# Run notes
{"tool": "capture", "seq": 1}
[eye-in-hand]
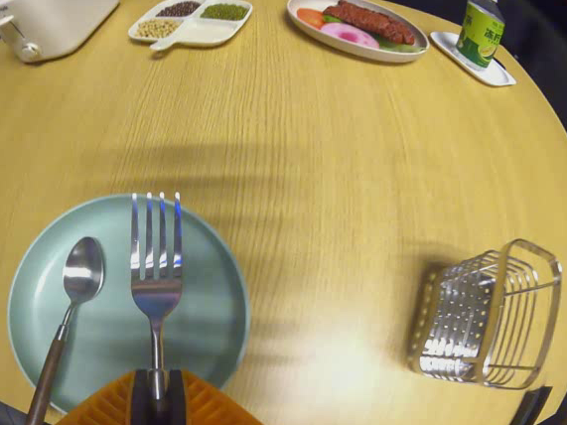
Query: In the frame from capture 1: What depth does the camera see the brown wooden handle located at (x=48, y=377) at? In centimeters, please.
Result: 16.6
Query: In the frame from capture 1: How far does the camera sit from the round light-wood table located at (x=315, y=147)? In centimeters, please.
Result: 31.0
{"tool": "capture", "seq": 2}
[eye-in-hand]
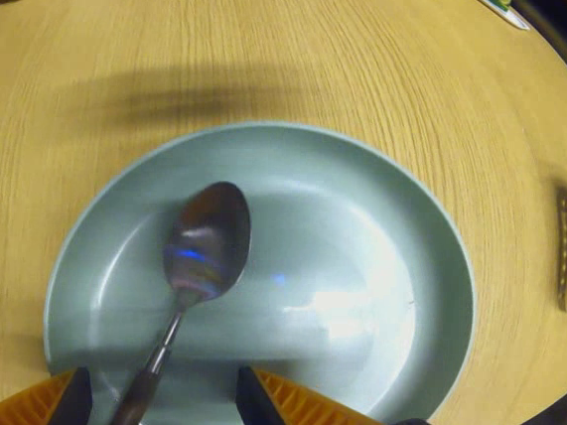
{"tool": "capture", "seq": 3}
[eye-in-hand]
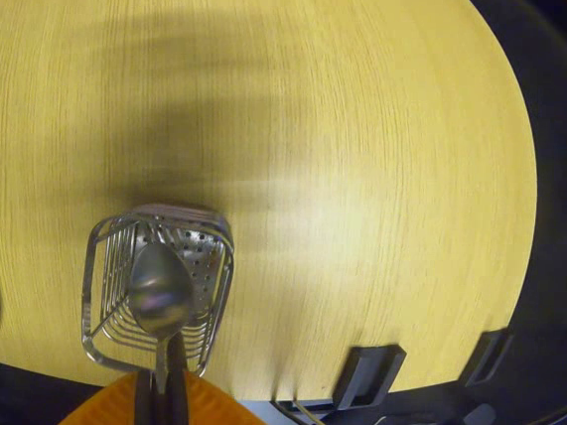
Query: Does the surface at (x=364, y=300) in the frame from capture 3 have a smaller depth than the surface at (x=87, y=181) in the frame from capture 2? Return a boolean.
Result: false
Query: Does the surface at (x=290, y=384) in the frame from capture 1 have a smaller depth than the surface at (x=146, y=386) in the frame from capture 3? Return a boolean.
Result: false
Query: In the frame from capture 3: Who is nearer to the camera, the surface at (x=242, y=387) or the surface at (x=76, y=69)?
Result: surface at (x=76, y=69)
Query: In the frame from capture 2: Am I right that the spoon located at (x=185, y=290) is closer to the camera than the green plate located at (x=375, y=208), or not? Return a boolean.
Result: true
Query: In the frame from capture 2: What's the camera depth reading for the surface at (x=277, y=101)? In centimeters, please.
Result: 19.0
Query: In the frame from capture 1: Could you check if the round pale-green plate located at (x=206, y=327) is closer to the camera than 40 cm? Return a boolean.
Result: true
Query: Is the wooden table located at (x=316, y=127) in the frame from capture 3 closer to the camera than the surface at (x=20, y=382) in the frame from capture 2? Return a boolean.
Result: false
